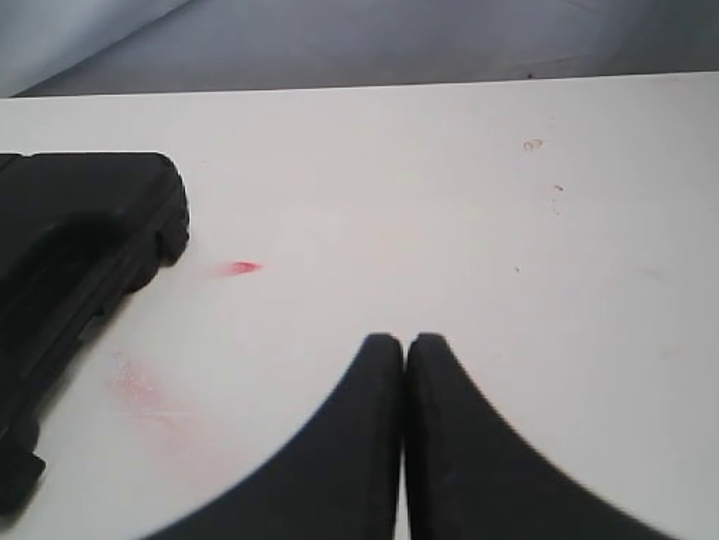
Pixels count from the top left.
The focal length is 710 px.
What distance is point [706, 118] from the camera at? A rough figure will do. Reply in plain English.
=> Approximately 0.56 m.
How far into the scene is point [431, 10], counting from the camera? A rough figure will do. Reply in plain English.
=> Maybe 0.91 m.
From the camera, how far is point [643, 17]? A rough figure will do. Reply in plain English.
=> Maybe 0.88 m.
Q: distance between point [234, 239] and point [643, 17]? A rough figure will do. Reply in plain English.
=> approx 0.67 m
Check if point [6, 84] is closer to camera than point [234, 239]. Reply YES or NO.
=> NO
